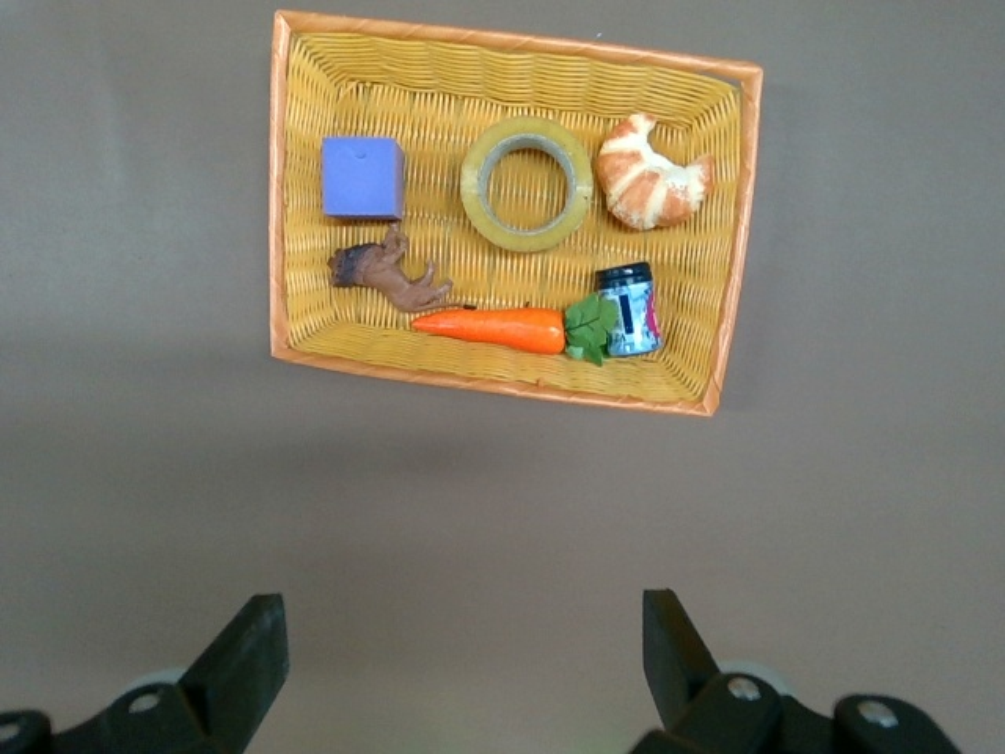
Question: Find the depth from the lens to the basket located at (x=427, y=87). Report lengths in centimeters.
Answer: 53.2 centimeters

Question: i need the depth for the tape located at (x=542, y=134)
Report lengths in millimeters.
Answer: 500 millimeters

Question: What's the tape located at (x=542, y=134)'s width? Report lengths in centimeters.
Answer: 10.8 centimeters

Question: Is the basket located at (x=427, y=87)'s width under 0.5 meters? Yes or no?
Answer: Yes

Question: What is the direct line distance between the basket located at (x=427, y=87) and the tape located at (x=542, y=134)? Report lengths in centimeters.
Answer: 11.8 centimeters

